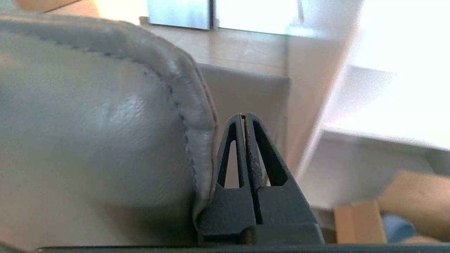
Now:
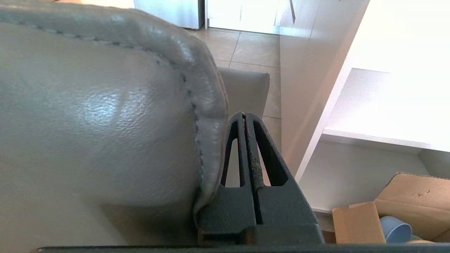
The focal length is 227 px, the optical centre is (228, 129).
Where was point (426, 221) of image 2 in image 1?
[428, 220]
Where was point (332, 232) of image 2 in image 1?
[333, 231]
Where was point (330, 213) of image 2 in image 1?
[332, 211]
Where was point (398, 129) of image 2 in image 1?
[399, 127]
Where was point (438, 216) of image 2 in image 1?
[441, 215]
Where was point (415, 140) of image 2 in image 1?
[415, 138]
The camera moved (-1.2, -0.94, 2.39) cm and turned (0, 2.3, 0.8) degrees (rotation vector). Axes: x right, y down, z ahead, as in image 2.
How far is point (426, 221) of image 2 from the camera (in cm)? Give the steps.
In image 1: (428, 220)
Lens distortion: small
Corrected for the turn = (428, 220) rotated by (0, -2.3, -0.8) degrees = (414, 214)
Parallax in x = 414 - 426 = -12 px
Pixels from centre = 414 - 228 = 186 px
Depth = (focal length * move right - pixels from centre * move ahead) / parallax = (227 * (-1.2) - 186 * 2.39) / (-12) = (-272.4 - 444.54) / (-12) = -716.94 / (-12) = 59.7 cm
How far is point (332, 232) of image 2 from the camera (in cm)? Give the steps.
In image 1: (333, 231)
Lens distortion: small
Corrected for the turn = (333, 231) rotated by (0, -2.3, -0.8) degrees = (324, 228)
Parallax in x = 324 - 332 = -8 px, too small to triangulate
Estimated depth: about 73.7 cm
